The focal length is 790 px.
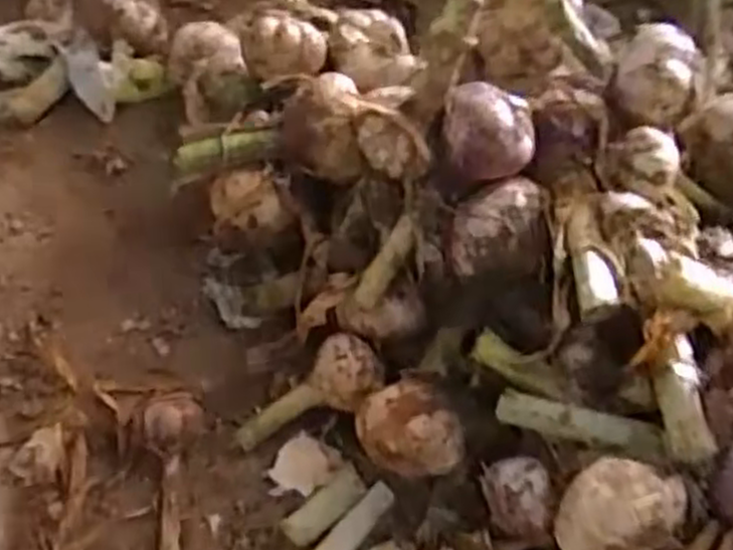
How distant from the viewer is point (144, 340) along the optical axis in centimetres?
47.5

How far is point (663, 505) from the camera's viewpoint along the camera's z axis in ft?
0.99

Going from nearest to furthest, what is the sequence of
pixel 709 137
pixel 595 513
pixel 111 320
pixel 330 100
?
pixel 595 513
pixel 709 137
pixel 330 100
pixel 111 320

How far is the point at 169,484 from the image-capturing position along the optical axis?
0.41 meters

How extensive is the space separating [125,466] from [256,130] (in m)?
0.20

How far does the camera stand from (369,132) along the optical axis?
1.302ft

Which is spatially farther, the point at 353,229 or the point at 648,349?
the point at 353,229

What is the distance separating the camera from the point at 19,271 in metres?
0.51

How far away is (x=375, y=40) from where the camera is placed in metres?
0.47

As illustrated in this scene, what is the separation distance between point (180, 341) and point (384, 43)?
21.7cm

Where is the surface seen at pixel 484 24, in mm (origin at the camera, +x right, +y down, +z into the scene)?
(64, -137, 429)

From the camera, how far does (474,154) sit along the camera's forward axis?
37.8cm

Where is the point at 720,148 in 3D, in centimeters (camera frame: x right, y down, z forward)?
(17.4, -6.2, 38.6)

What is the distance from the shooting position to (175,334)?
47.7cm

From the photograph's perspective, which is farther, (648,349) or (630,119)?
(630,119)

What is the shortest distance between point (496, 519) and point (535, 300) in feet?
0.40

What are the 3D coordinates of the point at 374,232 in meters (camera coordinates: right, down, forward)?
(0.004, -0.023, 0.435)

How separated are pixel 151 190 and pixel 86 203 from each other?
4.4cm

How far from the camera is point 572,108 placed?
1.281ft

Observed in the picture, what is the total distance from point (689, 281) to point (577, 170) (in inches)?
4.60

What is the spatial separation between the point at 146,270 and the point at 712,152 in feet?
1.11

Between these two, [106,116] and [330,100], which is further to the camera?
[106,116]

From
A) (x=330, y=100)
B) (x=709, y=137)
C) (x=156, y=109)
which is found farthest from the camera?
(x=156, y=109)
